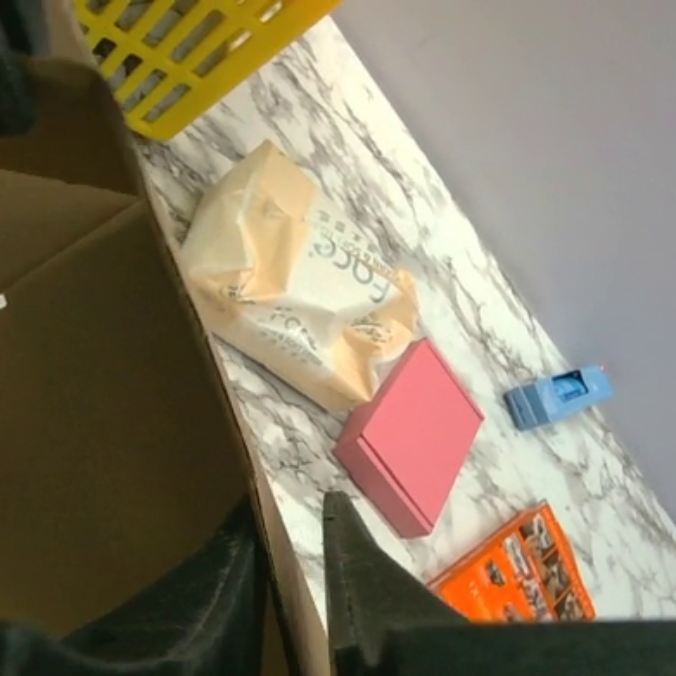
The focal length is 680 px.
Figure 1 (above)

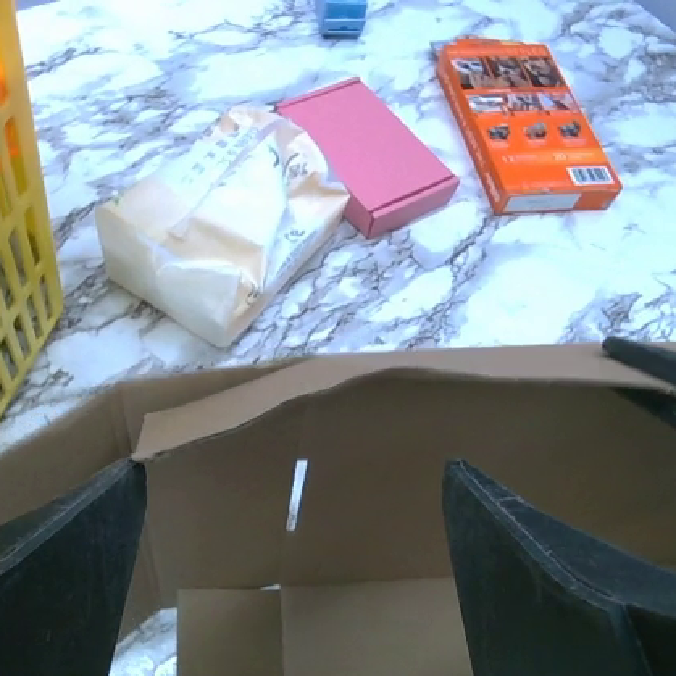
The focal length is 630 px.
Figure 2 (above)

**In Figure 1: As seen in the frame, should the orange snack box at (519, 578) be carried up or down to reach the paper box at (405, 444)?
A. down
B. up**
B.

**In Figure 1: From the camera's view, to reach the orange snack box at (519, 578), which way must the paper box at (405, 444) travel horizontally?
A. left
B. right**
B.

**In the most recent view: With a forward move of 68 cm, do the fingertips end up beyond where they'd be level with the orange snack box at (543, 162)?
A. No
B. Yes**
B.

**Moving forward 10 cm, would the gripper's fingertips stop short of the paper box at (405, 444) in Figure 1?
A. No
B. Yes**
B.

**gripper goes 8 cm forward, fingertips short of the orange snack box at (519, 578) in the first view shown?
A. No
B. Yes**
B.

